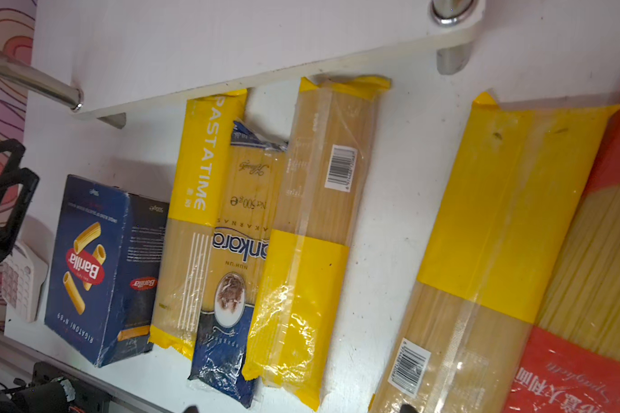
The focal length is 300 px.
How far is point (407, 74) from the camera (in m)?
0.289
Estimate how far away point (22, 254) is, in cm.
53.1
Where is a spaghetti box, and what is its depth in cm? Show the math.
Position in the image: (104, 273)
Edge pixels: (93, 364), (115, 187)
Apparent span = sqrt((115 - 93)^2 + (364 - 187)^2) = 178 px
Physical span: about 19.7 cm
Distance = focal length * physical span / apparent span = 300 * 19.7 / 178 = 33.2 cm
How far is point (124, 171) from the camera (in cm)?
46.5
